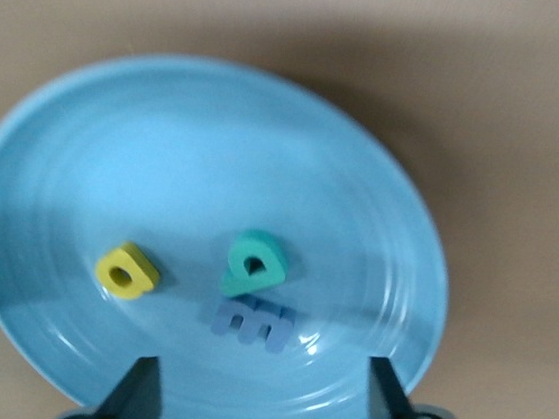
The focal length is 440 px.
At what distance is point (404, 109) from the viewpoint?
0.521ft

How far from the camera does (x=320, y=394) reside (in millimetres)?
211

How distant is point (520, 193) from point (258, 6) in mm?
122

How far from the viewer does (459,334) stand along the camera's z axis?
203mm

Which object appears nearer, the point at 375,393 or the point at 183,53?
the point at 375,393

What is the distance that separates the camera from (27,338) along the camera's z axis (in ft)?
0.678

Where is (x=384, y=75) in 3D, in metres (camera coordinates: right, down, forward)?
(0.038, -0.048, 0.154)

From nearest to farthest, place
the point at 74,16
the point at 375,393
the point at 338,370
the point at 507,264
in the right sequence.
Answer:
the point at 375,393 < the point at 74,16 < the point at 507,264 < the point at 338,370

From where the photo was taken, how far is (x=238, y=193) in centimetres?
17.6

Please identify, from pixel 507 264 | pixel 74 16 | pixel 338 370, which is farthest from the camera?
pixel 338 370

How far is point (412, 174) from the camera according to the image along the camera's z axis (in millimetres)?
170

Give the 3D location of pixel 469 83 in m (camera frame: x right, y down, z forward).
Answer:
(0.068, -0.045, 0.152)

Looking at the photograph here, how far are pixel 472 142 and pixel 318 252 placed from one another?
74mm

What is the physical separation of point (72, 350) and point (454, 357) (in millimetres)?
188

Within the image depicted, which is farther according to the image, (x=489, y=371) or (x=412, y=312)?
(x=489, y=371)

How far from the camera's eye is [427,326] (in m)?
0.174

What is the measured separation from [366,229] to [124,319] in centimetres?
12.6

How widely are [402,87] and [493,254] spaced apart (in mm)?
83

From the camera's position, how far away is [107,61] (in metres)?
0.164

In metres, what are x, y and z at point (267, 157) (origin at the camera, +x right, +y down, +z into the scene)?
(-0.004, -0.020, 0.166)

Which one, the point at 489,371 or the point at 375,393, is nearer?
the point at 375,393

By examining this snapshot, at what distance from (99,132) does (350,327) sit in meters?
0.134

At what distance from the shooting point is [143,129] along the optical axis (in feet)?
0.548
